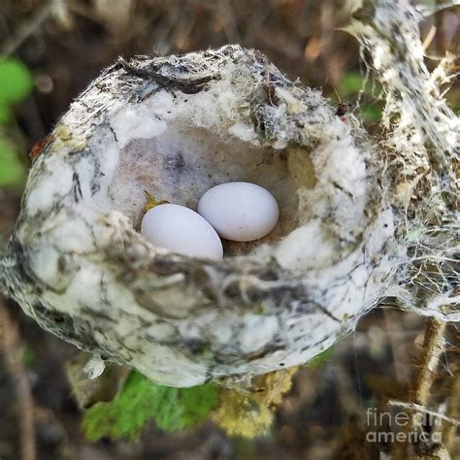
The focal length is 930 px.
The longest visible dimension of the white egg at (181, 232) is 0.5in.
Comparing how far the green leaf at (148, 408) and the white egg at (181, 232) are from the camera, the nearer is the white egg.
